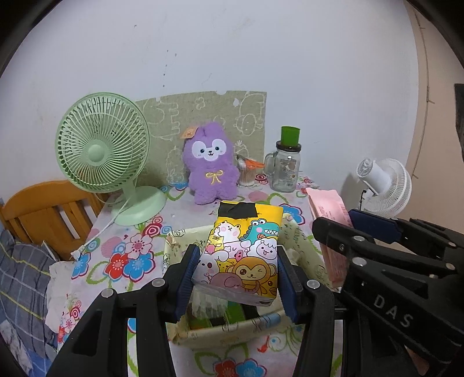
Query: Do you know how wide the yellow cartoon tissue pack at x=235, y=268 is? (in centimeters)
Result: 4.5
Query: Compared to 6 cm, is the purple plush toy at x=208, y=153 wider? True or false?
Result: True
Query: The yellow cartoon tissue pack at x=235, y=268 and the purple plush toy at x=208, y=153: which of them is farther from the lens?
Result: purple plush toy
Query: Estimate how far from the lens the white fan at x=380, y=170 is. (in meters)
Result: 0.531
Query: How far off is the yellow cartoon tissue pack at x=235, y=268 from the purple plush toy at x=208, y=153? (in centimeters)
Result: 38.7
